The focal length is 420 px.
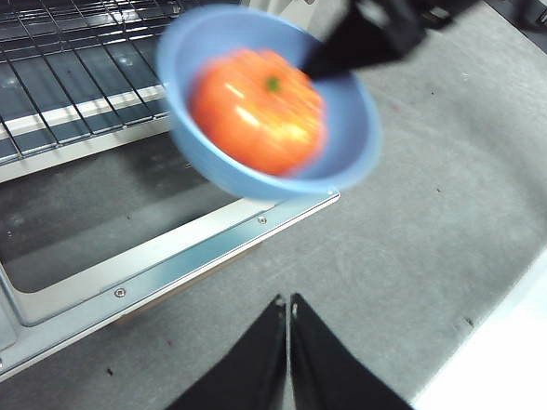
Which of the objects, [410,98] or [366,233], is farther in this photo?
[410,98]

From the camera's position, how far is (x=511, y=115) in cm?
64.8

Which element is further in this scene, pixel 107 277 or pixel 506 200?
pixel 506 200

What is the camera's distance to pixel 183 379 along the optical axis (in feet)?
1.01

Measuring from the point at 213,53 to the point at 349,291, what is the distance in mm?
236

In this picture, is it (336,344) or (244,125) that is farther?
(244,125)

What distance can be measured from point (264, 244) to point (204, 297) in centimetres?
7.6

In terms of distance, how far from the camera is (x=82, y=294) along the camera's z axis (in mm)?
279

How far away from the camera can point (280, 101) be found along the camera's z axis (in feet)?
0.84

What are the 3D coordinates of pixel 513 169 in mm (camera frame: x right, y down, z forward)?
(329, -49, 571)

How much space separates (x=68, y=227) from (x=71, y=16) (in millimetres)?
216

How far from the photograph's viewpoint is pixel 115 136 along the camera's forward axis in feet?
1.15

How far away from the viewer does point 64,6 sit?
0.41 metres

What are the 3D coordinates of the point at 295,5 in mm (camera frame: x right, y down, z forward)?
(20, -186, 394)

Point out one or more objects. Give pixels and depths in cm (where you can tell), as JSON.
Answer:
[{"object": "bowl", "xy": [356, 159], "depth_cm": 26.9}, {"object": "open door", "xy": [124, 252]}, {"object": "pumpkin", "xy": [259, 108], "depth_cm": 24.8}]

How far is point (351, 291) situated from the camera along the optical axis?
1.274ft

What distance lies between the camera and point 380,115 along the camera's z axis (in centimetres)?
54.5

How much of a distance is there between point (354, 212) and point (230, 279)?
0.518 feet
